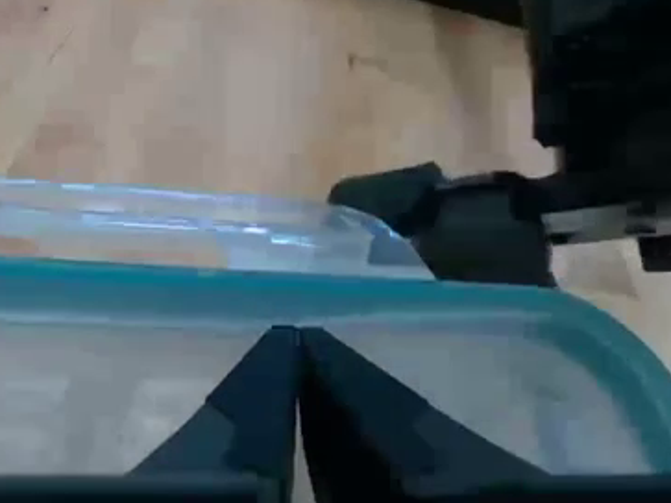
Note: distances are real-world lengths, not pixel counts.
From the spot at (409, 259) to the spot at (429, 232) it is 0.011m.
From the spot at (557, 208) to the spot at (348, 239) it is 0.062m.
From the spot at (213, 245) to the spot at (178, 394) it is 0.048m.
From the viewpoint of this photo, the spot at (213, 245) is 0.182m away.
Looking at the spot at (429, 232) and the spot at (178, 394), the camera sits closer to the spot at (178, 394).
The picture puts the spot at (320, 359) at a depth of 0.090m.
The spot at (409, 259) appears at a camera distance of 0.191m.
